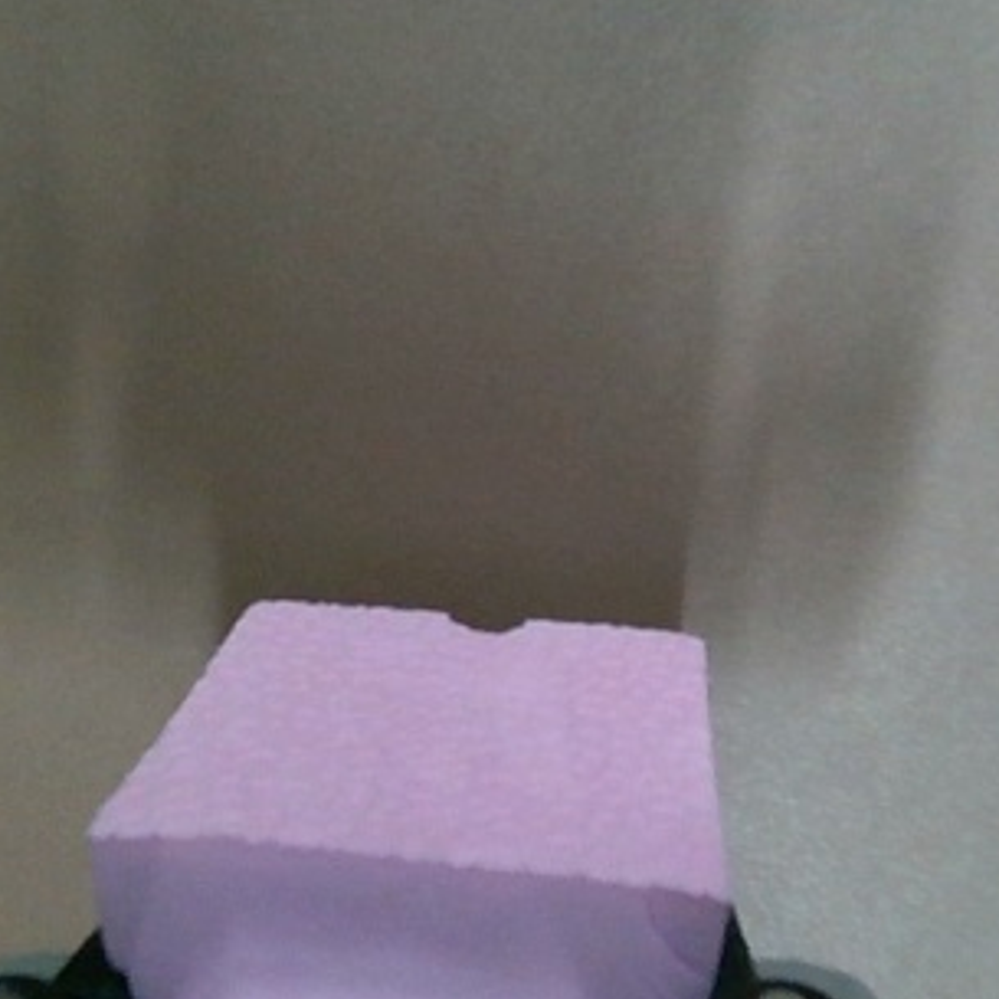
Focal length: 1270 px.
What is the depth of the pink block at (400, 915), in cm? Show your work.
Actual size ≈ 5.8 cm
Edges: (103, 915), (725, 915)
Size in pixels = 725 - 103 = 622 px
Depth = focal length * actual size / size in pixels = 1270 * 5.8 / 622 = 11.8 cm
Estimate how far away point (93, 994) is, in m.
0.120
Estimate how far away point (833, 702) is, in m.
0.182
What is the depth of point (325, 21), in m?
0.170
